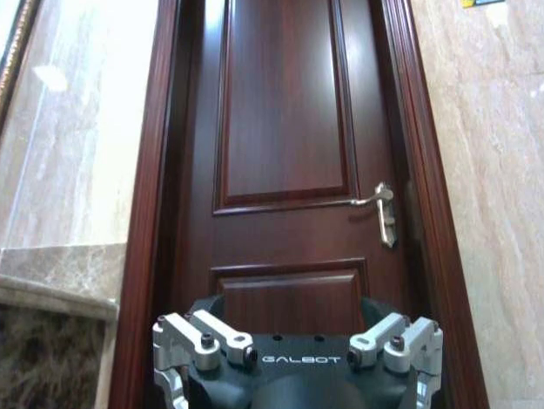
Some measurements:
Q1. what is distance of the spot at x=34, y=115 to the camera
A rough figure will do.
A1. Depth: 38 in.

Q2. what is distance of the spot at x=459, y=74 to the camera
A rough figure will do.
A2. Depth: 31 in.

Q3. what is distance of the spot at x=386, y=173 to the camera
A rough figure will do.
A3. Depth: 33 in.

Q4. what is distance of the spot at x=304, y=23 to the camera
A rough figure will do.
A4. Depth: 42 in.

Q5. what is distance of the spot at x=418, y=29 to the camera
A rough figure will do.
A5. Depth: 34 in.

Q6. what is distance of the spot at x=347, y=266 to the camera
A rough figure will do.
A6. Depth: 31 in.

